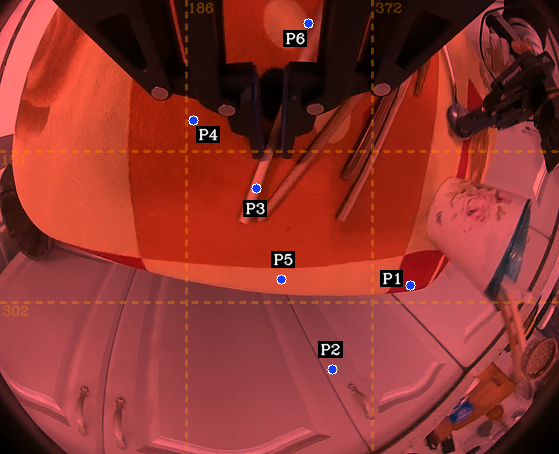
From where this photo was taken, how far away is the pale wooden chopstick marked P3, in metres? Its depth is about 0.133 m.
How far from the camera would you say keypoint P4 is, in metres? About 0.111 m.
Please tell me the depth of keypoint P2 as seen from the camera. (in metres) It's 0.368 m away.
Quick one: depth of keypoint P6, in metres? Maybe 0.103 m.
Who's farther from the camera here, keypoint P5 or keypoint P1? Keypoint P1 is further.
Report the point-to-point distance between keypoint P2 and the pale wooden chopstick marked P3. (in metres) I get 0.465 m.
